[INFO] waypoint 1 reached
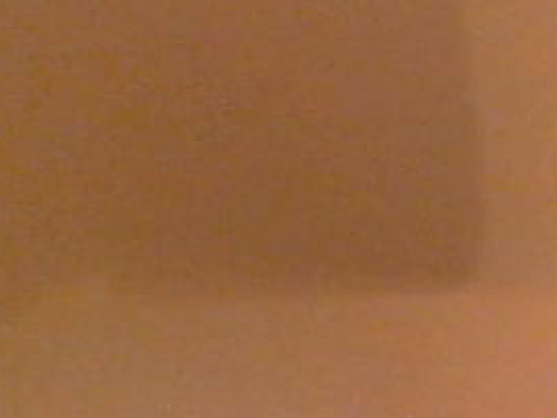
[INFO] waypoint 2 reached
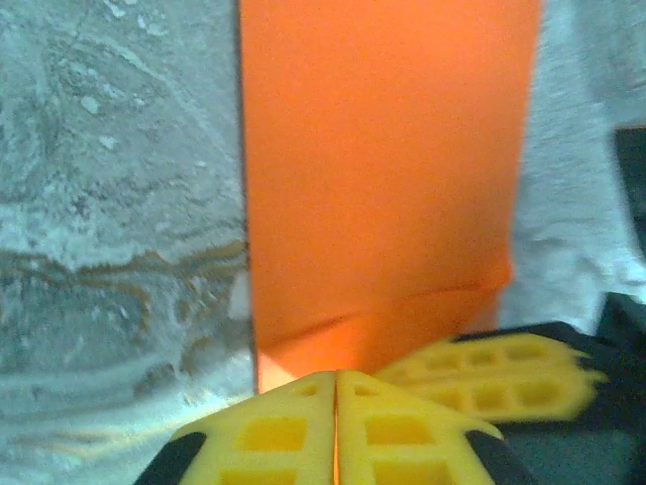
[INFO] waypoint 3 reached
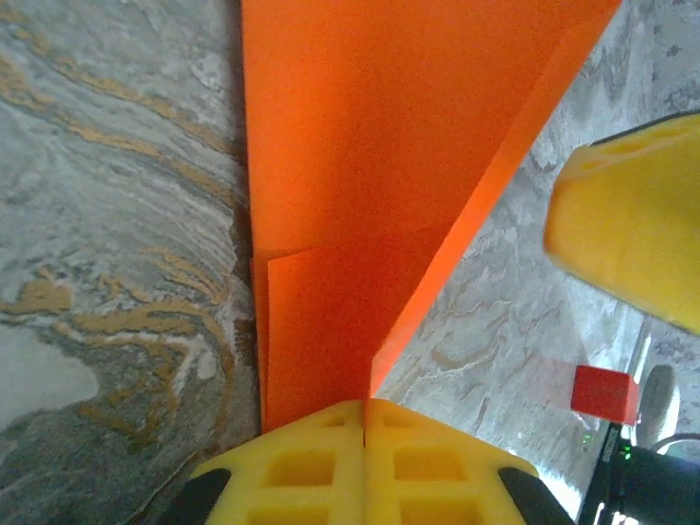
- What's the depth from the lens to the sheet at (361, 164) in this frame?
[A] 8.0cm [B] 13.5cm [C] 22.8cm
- A
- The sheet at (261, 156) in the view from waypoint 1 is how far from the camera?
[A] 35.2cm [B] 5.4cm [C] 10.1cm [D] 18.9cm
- C
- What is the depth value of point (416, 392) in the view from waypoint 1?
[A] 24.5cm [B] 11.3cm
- B
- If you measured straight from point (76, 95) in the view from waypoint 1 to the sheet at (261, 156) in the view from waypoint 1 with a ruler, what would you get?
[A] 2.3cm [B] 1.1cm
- A
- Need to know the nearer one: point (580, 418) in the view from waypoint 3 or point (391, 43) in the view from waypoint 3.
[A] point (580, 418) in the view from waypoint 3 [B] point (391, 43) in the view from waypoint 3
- B
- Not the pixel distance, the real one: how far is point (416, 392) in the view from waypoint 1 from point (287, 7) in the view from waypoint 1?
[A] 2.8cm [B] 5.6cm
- B
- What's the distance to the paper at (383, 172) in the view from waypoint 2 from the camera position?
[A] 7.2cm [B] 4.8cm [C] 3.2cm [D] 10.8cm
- D
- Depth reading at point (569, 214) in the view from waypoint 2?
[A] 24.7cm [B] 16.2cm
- B
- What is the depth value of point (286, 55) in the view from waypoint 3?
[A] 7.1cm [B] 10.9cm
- A
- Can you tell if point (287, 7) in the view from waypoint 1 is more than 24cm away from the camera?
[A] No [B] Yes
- A
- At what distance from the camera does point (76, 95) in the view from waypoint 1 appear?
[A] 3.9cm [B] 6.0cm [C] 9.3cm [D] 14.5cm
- C
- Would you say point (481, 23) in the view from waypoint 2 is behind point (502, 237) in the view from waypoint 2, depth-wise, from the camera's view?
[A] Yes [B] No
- B
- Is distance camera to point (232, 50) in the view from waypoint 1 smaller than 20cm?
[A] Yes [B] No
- A
